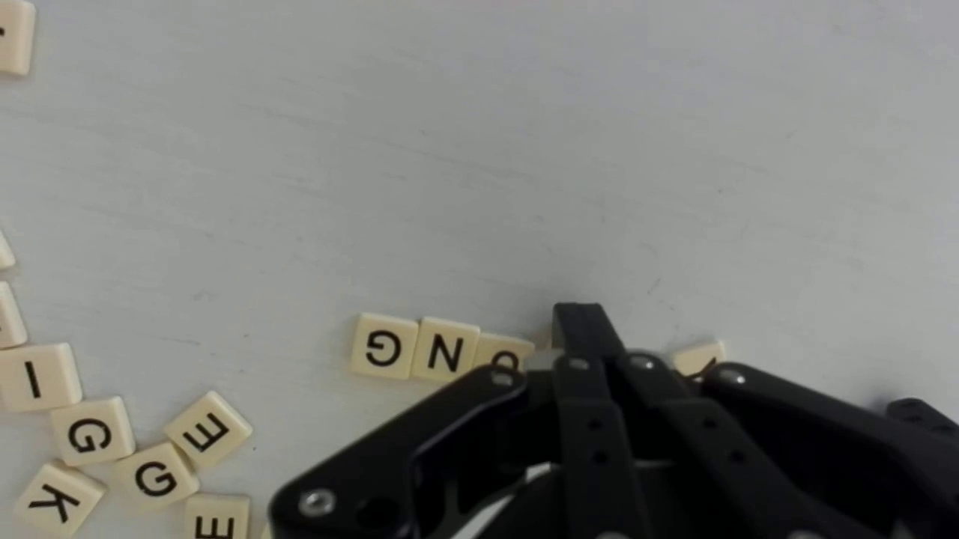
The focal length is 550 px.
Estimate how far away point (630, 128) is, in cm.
16.7
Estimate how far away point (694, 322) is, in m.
0.183
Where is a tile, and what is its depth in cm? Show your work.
Pixel: (91, 424)
Endpoints: (88, 401), (98, 462)
Apparent span = sqrt((98 - 88)^2 + (462 - 401)^2) = 62 px
Actual span ≈ 1.9 cm
Depth = focal length * actual span / apparent span = 550 * 1.9 / 62 = 16.9 cm
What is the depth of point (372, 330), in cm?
16.9
